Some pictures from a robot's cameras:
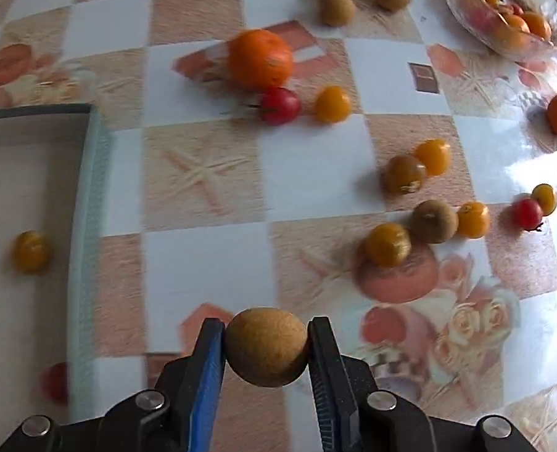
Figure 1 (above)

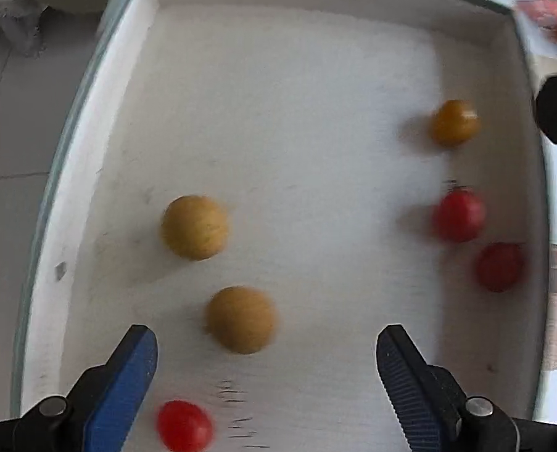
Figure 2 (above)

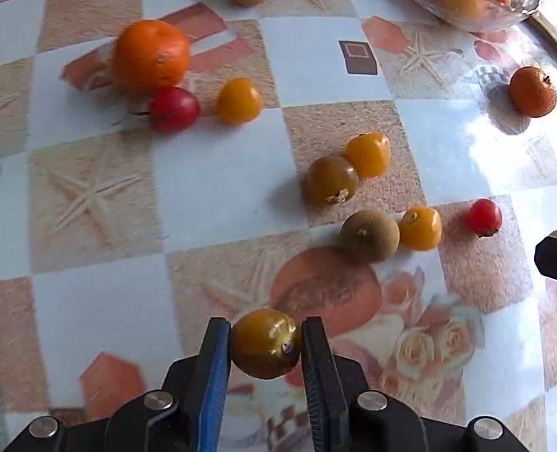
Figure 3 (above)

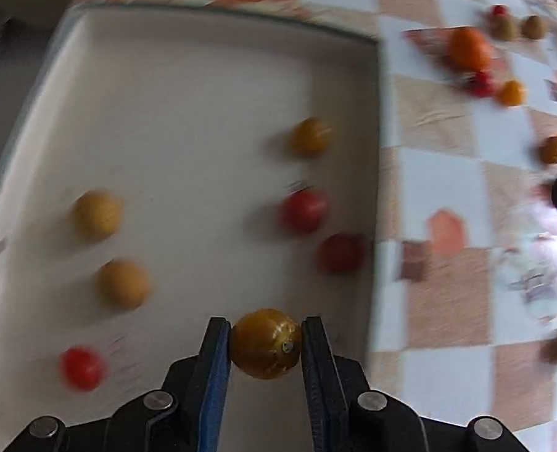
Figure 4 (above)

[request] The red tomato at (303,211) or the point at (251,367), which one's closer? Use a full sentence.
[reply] Of the point at (251,367) and the red tomato at (303,211), nearest the camera position is the point at (251,367).
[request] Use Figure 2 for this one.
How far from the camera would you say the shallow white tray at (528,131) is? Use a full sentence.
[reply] The camera is separated from the shallow white tray at (528,131) by 5.8 inches.
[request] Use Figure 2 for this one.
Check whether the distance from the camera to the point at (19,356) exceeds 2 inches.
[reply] yes
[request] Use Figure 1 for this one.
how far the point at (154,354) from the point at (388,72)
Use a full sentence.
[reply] As the crow flies, the point at (154,354) to the point at (388,72) is 8.8 inches.
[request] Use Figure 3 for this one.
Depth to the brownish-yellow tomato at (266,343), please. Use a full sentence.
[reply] The z-distance from the camera to the brownish-yellow tomato at (266,343) is 4.3 inches.
